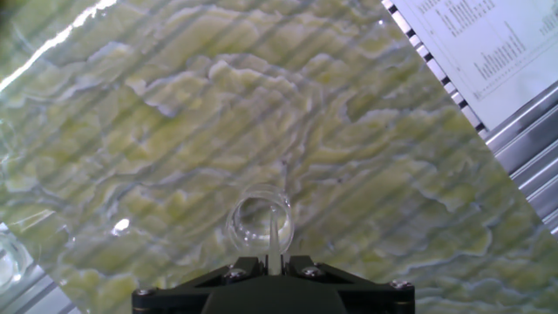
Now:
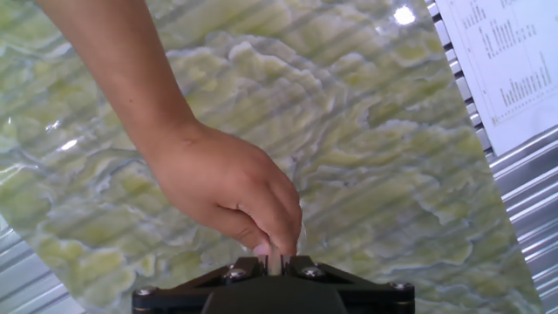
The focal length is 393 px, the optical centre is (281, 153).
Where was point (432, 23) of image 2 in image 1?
[390, 14]
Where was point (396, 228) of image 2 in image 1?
[402, 222]
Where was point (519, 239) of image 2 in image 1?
[544, 219]
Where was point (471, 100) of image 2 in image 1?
[447, 80]
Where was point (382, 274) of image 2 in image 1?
[399, 275]
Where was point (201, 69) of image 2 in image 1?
[186, 90]
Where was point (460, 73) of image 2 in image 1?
[429, 56]
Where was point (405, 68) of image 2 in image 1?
[373, 59]
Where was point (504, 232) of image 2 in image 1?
[523, 212]
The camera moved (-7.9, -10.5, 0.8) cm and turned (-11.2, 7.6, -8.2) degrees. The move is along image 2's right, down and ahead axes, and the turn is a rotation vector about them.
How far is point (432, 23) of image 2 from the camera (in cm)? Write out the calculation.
In image 1: (390, 14)
Lens distortion: small
Corrected for the turn = (390, 14) rotated by (11.2, -7.6, 8.2) degrees = (368, -59)
Shift in y = -59 − 23 = -82 px
Pixels from centre = -59 − 153 = -212 px
Depth = (focal length × move down − pixels from centre × move ahead) / shift = (393 × (-10.5) − (-212) × 0.8) / (-82) = (-4126.5 − (-169.6)) / (-82) = -3956.9 / (-82) = 48.3 cm
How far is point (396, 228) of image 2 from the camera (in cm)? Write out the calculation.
In image 1: (402, 222)
Lens distortion: small
Corrected for the turn = (402, 222) rotated by (11.2, -7.6, 8.2) degrees = (340, 156)
Shift in y = 156 − 228 = -72 px
Pixels from centre = 156 − 153 = 3 px
Depth = (focal length × move down − pixels from centre × move ahead) / shift = (393 × (-10.5) − 3 × 0.8) / (-72) = (-4126.5 − 2.4) / (-72) = -4128.9 / (-72) = 57.3 cm
